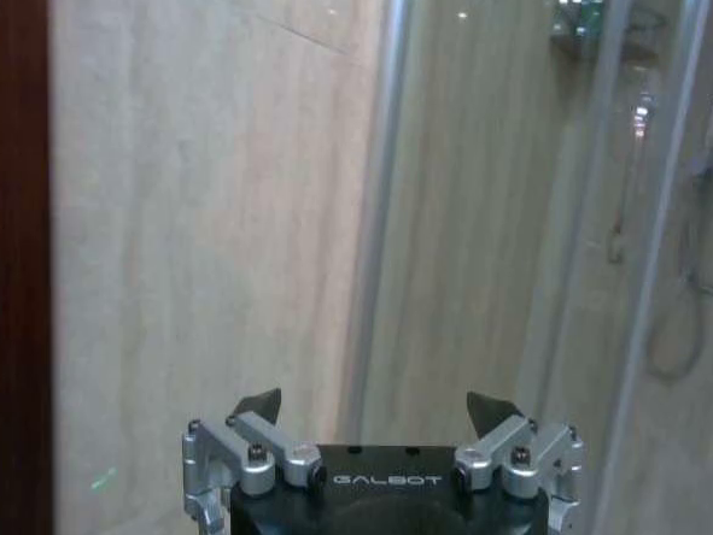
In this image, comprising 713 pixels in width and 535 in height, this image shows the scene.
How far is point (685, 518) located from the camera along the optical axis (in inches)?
41.57

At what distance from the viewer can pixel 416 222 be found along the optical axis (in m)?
0.694

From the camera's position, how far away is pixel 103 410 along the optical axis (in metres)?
0.522

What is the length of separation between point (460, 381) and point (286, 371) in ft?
1.000

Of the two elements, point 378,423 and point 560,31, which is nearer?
point 560,31

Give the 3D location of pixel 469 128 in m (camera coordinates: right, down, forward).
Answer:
(0.177, -0.164, 0.614)

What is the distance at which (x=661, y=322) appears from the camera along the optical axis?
1101 millimetres

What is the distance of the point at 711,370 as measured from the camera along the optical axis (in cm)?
102.4

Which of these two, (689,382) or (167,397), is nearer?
(167,397)

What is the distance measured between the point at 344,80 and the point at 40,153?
444 millimetres

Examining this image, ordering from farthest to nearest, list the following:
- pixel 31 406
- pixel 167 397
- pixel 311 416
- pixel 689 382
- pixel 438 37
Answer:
pixel 689 382 → pixel 311 416 → pixel 438 37 → pixel 167 397 → pixel 31 406

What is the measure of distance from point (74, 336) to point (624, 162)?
2.267 ft

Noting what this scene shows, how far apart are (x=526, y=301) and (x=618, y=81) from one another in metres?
0.233

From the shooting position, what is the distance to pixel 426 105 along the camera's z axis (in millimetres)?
682

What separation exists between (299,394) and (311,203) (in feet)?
0.895

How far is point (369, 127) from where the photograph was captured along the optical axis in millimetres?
739

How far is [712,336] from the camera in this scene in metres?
1.024

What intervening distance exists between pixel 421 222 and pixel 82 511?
59.9 cm

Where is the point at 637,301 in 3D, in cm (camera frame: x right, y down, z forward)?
(34.4, 3.2, 47.7)

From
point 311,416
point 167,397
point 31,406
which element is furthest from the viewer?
point 311,416

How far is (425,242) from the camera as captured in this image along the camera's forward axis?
67.9cm

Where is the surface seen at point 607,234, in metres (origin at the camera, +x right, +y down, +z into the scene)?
(0.308, -0.031, 0.480)

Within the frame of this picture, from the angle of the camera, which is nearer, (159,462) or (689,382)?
(159,462)
